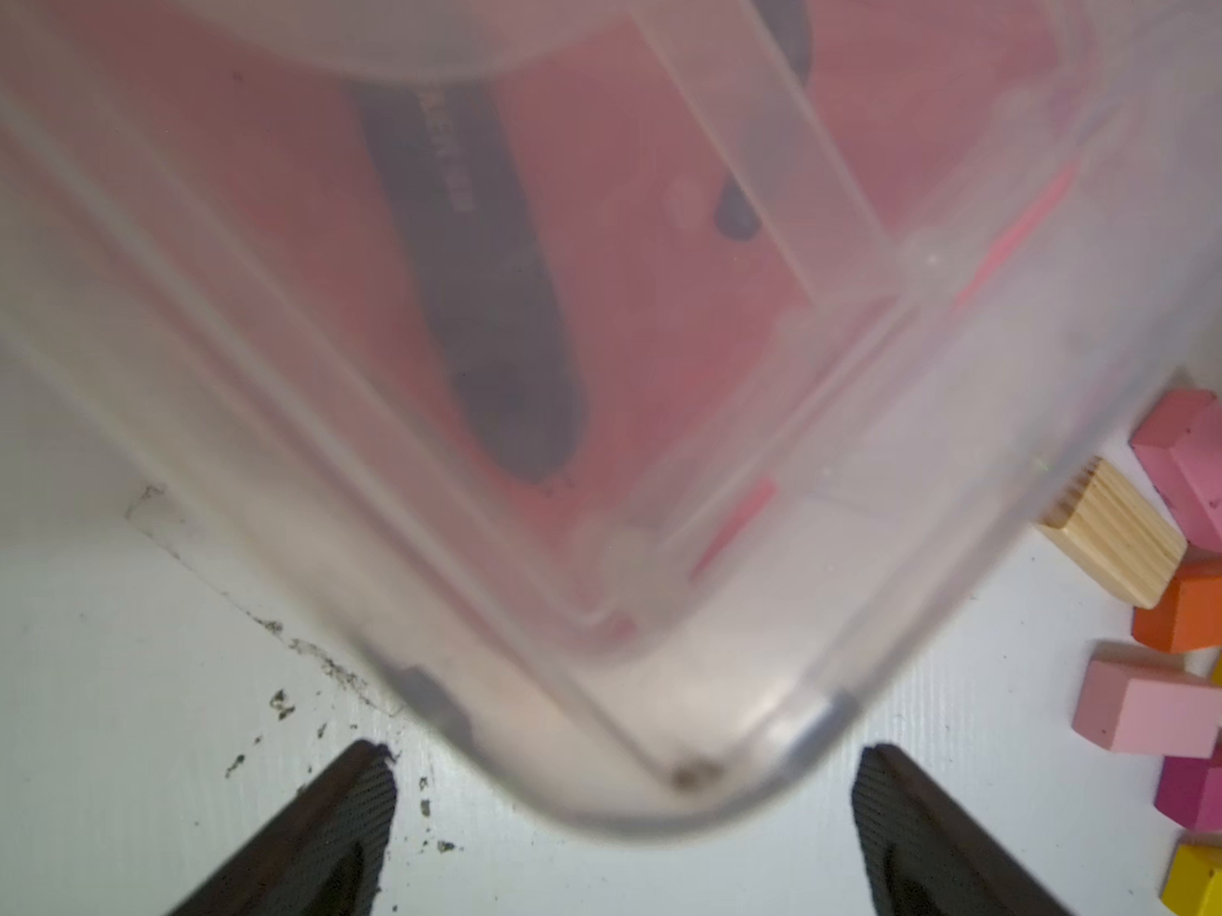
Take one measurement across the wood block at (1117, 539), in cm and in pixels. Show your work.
True size ≈ 3.3 cm
Endpoints: (1087, 572), (1150, 504)
Size in the image = sqrt((1150 - 1087)^2 + (572 - 504)^2) = 93 px
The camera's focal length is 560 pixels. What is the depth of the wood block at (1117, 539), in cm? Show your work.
Depth = focal length * true size / size in the image = 560 * 3.3 / 93 = 19.9 cm
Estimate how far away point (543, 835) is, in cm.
17.3
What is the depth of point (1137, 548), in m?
0.207
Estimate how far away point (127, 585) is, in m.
0.137
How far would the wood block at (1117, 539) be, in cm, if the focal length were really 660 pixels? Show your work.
Depth = focal length * true size / size in the image = 660 * 3.3 / 93 = 23.4 cm
